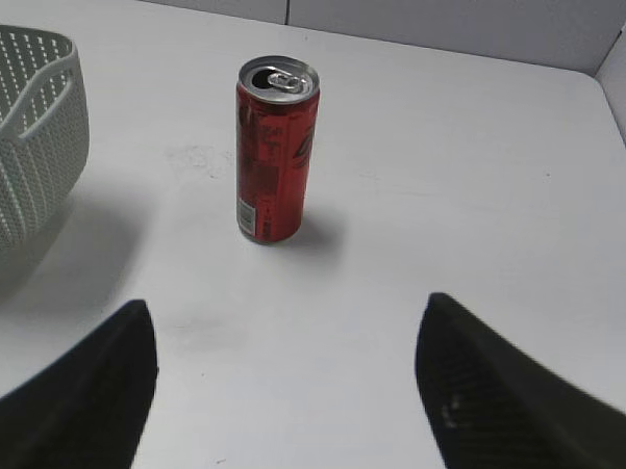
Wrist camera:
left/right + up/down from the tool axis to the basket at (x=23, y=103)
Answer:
Left 5.7 inches; up 0.7 inches.
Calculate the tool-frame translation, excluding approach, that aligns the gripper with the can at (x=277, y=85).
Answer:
Left 0.1 inches; up 0.9 inches.
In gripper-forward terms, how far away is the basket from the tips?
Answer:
Around 7.7 inches.
